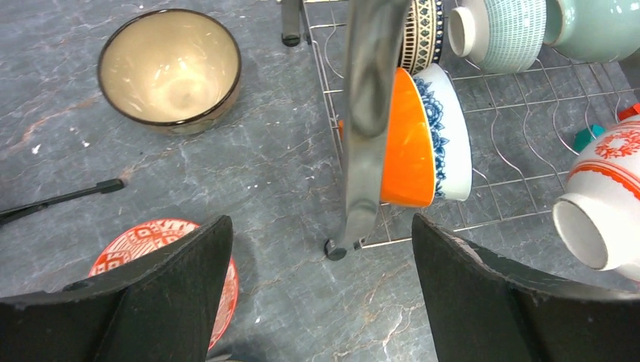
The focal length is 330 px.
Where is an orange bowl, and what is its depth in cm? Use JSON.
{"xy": [407, 151], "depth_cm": 22.6}
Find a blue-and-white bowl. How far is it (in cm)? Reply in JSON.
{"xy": [453, 136], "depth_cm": 22.6}
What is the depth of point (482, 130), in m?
0.390
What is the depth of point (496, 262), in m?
0.090
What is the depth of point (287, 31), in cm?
40.5
